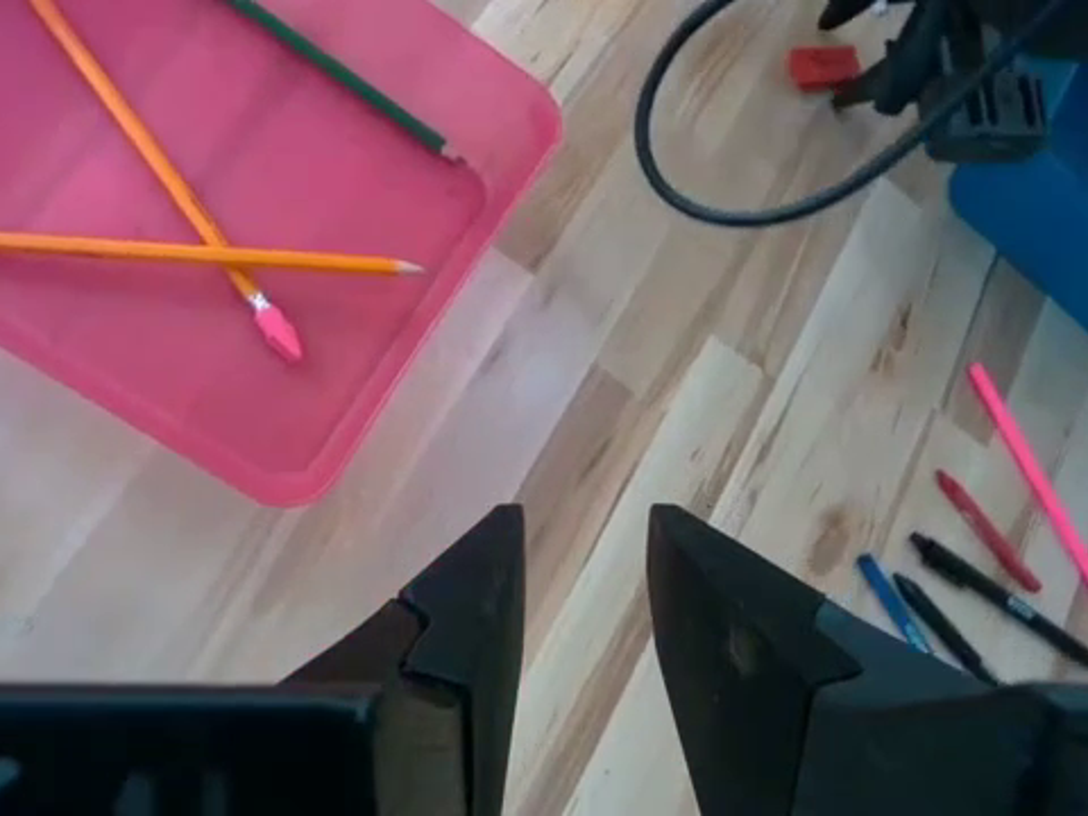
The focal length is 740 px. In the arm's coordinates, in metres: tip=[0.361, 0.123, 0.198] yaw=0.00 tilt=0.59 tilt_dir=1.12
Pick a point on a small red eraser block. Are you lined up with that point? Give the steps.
Small red eraser block: at (826, 66)
Spot straight below the gripper: (415, 546)
Gap right in the picture ≈ 0.219 m
Gap up in the picture ≈ 0.263 m
Picture right, in the arm's axes = (cos(yaw), sin(yaw)) = (cos(0.00), sin(0.00)) = (1.000, 0.000)
Picture up, in the arm's axes = (-sin(yaw), cos(yaw)) = (0.000, 1.000)
Move = gap right * picture right + gap up * picture up = 0.219 * (1.000, 0.000) + 0.263 * (0.000, 1.000) = (0.219, 0.263) m
New position = tip + move = (0.361, 0.123) + (0.219, 0.263) = (0.580, 0.386) m
Length of the move = sqrt(0.219^2 + 0.263^2) = 0.342 m
Lined up (within 0.02 m)? 0.342 >= 0.02, so no
